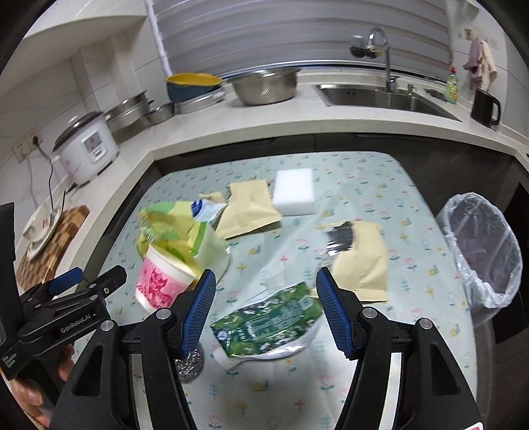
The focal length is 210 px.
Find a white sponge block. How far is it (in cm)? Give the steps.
Pixel: (294, 185)
Edge pixels: (273, 194), (313, 191)
Size in pixels = √((313 − 273)² + (194 − 191)²) = 40 px
Physical size ≈ 6.7 cm
Depth = focal length × physical size ÷ size in pixels = 210 × 6.7 ÷ 40 = 35.2 cm
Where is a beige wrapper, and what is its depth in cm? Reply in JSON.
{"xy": [250, 211], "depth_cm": 32.6}
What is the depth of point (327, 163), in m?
0.427
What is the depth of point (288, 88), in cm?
58.6
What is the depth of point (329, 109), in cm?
50.6
